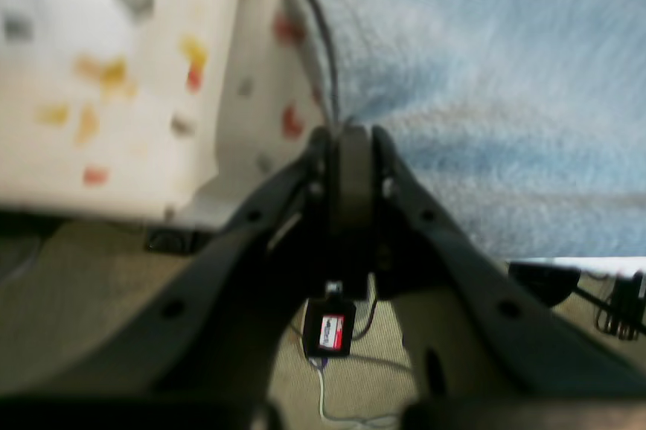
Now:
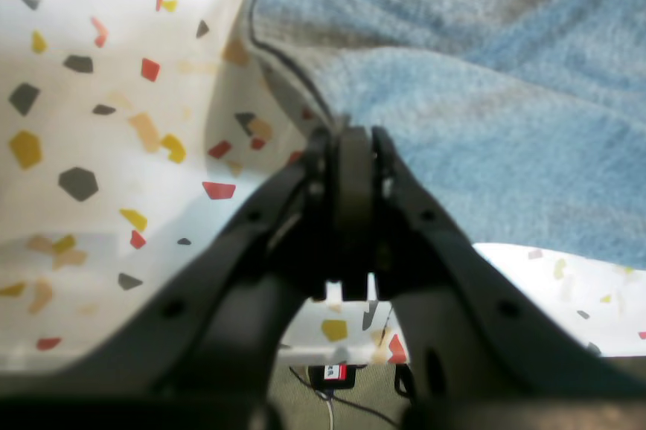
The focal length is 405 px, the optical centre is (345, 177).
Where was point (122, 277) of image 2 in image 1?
[174, 121]
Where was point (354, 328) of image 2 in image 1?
hidden
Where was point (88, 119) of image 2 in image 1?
out of view
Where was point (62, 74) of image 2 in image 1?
out of view
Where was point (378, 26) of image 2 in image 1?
out of view
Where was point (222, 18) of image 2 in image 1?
out of view
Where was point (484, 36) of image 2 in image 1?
out of view
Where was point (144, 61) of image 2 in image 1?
out of view
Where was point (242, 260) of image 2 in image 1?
on the gripper
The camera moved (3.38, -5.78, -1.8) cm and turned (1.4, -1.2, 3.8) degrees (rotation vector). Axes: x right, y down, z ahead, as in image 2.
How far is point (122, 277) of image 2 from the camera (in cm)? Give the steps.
Same point in image 1: (174, 121)
Lens distortion: small
Corrected for the turn = (174, 121) rotated by (-1.4, 1.2, -3.8) degrees = (181, 143)
Disparity in y = 143 - 277 = -134 px
Pixels from centre = 143 - 177 = -34 px
Depth = (focal length * move down - pixels from centre * move ahead) / disparity = (405 * (-5.78) - (-34) * (-1.8)) / (-134) = (-2340.9 - 61.2) / (-134) = -2402.1 / (-134) = 17.9 cm
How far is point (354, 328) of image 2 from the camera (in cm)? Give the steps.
Same point in image 1: hidden, so can't triangulate
Depth by eye ≈ 20.3 cm
